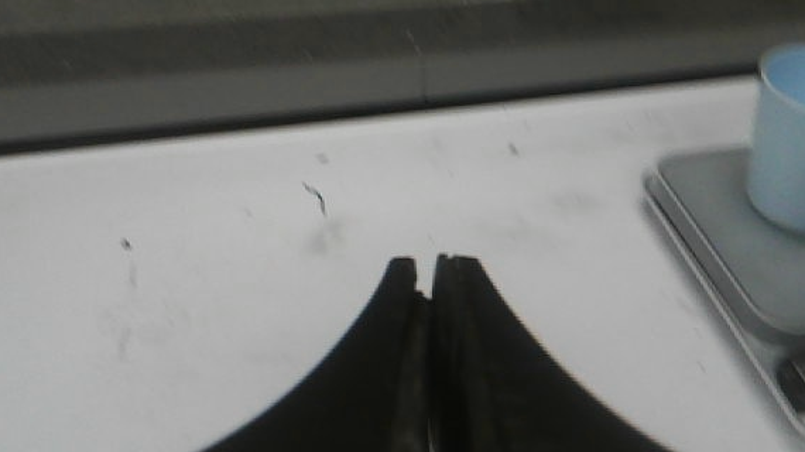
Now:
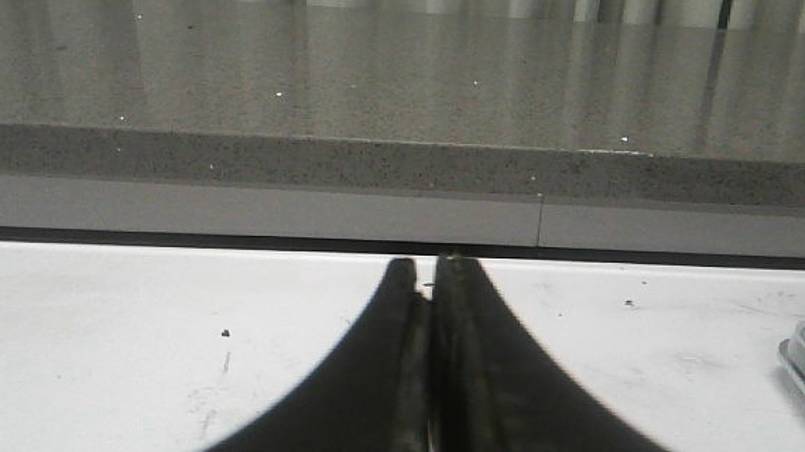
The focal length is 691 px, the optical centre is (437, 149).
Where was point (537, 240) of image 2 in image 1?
[424, 94]
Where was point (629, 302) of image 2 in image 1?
[513, 150]
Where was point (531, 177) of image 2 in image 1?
[409, 35]
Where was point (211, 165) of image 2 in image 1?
[64, 66]
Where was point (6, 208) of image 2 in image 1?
out of view
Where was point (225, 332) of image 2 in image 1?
[123, 241]
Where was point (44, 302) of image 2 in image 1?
out of view
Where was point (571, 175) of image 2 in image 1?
[450, 31]
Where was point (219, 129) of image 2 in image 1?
[63, 26]
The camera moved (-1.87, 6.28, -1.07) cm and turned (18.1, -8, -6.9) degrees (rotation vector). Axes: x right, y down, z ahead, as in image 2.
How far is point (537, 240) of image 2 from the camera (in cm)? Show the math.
Match in image 1: (424, 94)
Lens distortion: small
With the camera's turn undone = (424, 94) rotated by (-18.1, 8, 6.9) degrees = (516, 321)
Disparity in y = 321 − 240 = 81 px
Pixels from centre = 321 − 149 = 172 px
Depth = (focal length × move down − pixels from centre × move ahead) ÷ disparity = (691 × 6.28 − 172 × (-1.07)) ÷ 81 = (4339.48 − (-184.04)) ÷ 81 = 4523.52 ÷ 81 = 55.8 cm
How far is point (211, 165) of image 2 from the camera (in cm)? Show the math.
Match in image 1: (64, 66)
Lens distortion: small
With the camera's turn undone = (64, 66) rotated by (-18.1, 8, 6.9) degrees = (179, 248)
Disparity in y = 248 − 165 = 83 px
Pixels from centre = 248 − 149 = 99 px
Depth = (focal length × move down − pixels from centre × move ahead) ÷ disparity = (691 × 6.28 − 99 × (-1.07)) ÷ 83 = (4339.48 − (-105.93)) ÷ 83 = 4445.41 ÷ 83 = 53.6 cm
